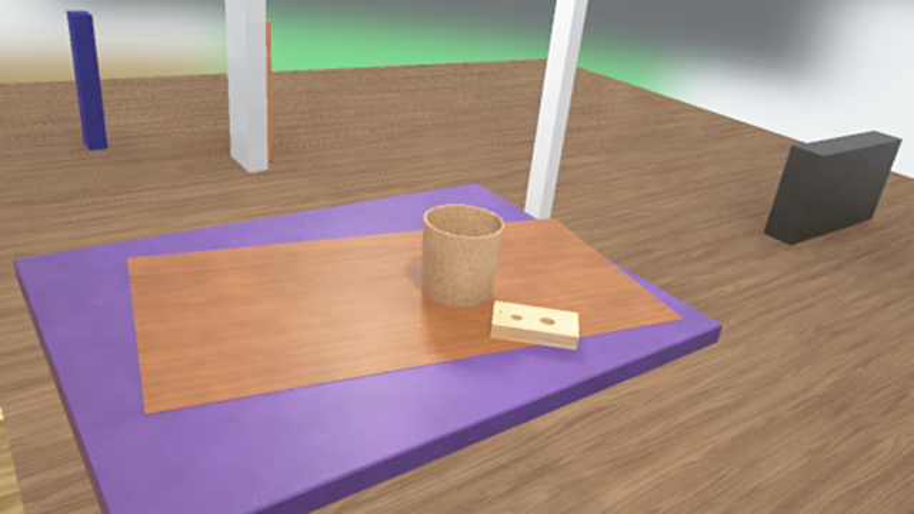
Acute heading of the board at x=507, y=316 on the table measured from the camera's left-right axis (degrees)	7
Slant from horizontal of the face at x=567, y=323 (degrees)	0
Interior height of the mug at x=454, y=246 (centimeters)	9.3
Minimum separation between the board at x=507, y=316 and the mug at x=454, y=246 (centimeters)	2.3
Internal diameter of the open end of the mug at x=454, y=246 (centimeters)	9.3
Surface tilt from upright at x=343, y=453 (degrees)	90
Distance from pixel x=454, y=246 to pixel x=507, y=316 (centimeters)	10.1
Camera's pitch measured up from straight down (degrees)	64
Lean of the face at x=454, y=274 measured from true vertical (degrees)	3
